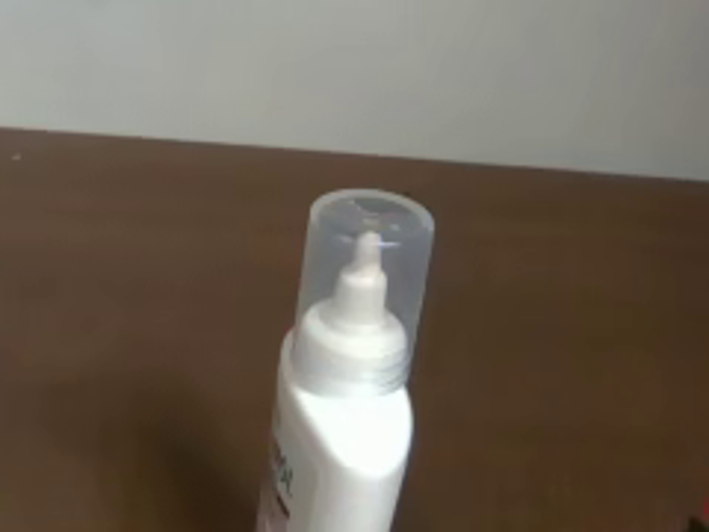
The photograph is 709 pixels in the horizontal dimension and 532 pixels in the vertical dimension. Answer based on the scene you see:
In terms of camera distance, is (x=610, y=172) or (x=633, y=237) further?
(x=610, y=172)

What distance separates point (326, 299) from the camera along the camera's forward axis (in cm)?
24.5

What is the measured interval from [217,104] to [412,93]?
0.404 ft

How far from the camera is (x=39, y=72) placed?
58.8 cm

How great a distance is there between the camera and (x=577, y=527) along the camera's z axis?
0.372 meters

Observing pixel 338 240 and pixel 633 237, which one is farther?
pixel 633 237

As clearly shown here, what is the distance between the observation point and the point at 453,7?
0.601 m

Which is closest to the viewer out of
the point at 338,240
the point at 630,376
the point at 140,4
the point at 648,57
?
the point at 338,240

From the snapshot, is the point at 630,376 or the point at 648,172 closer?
the point at 630,376

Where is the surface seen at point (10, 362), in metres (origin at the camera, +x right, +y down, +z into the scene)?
(-0.146, 0.042, 0.391)

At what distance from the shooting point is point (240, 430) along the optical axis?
38.1 centimetres

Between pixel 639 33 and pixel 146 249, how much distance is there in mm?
332

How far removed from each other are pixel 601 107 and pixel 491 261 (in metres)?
0.164

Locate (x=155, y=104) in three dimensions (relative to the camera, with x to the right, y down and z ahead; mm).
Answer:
(-129, -105, 610)

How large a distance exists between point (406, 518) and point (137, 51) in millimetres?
358

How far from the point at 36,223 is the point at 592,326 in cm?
28.6

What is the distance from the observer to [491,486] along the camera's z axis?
382 mm

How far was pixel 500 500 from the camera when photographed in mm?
376

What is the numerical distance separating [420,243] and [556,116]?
0.422 metres

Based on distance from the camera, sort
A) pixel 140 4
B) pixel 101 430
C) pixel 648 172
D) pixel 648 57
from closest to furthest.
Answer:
pixel 101 430, pixel 140 4, pixel 648 57, pixel 648 172

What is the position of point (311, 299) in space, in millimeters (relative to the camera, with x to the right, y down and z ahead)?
(-12, 9, 251)

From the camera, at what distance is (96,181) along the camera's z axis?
55.2 centimetres

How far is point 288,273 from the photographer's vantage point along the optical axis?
497mm
